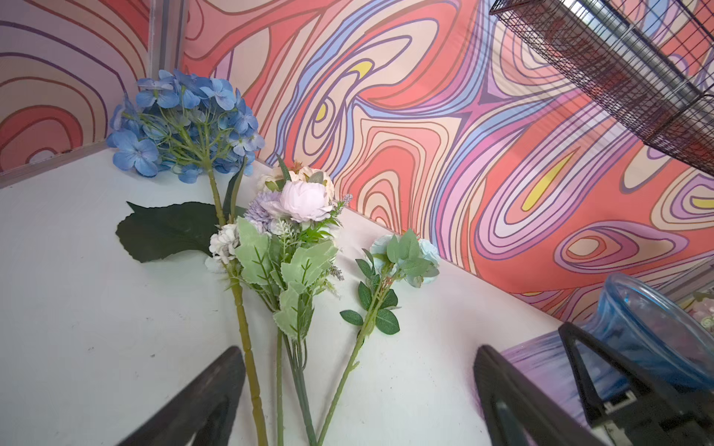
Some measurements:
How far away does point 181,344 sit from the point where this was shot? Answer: Approx. 22.4 centimeters.
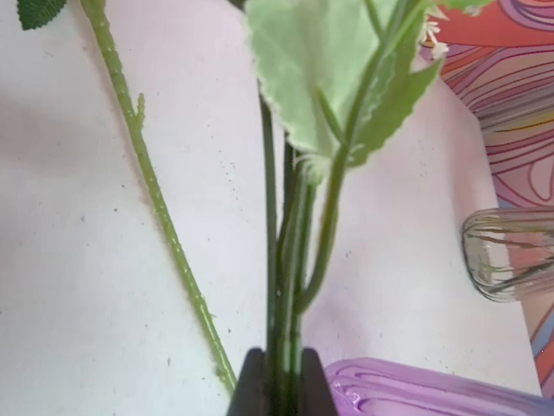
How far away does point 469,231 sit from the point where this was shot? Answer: Approx. 50.6 centimeters.
